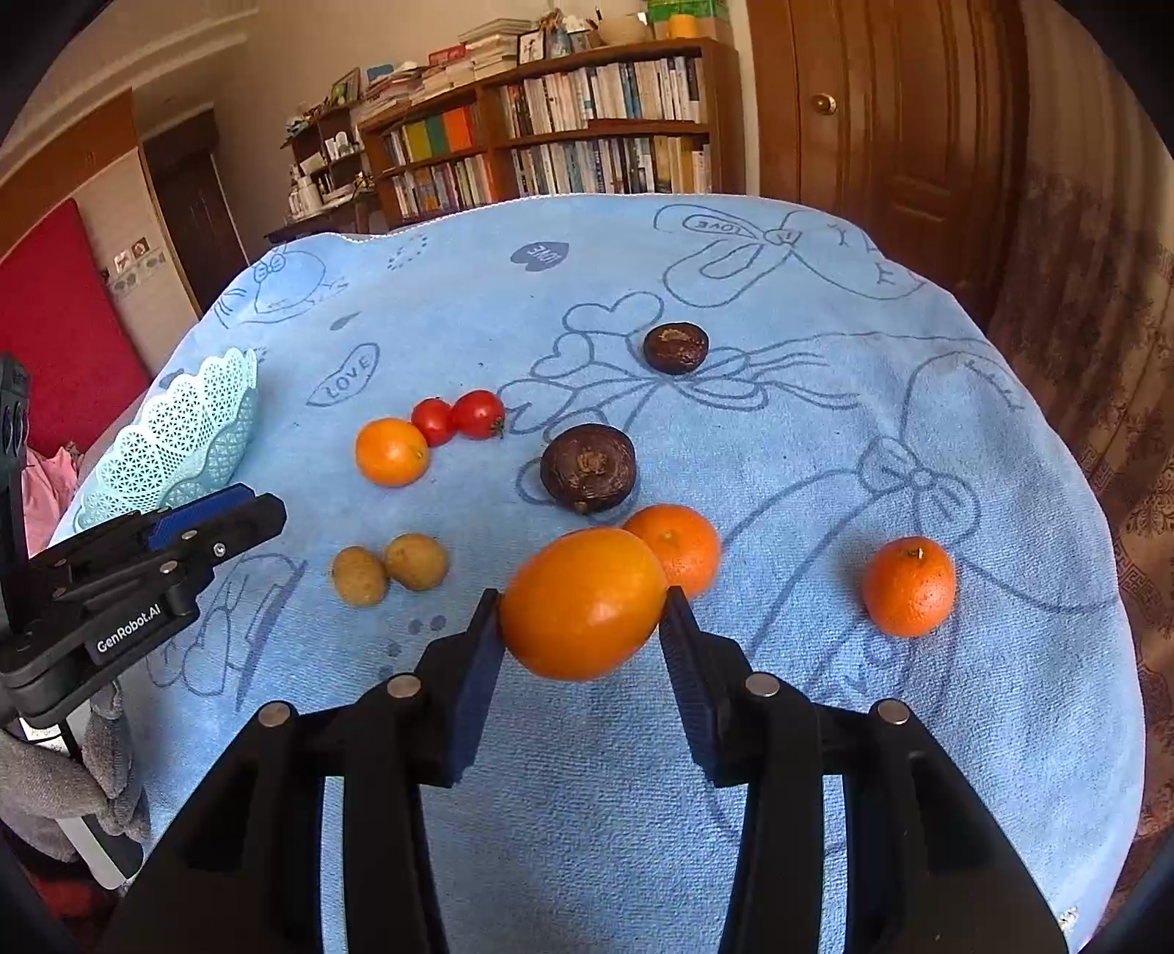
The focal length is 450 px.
> Report the depth value at the dark wrinkled fruit at (588,465). Use centimetres.
19.6 centimeters
> Before I do anything, I need to know how wide the dark wrinkled fruit at (588,465) is. Use centimetres.
4.2 centimeters
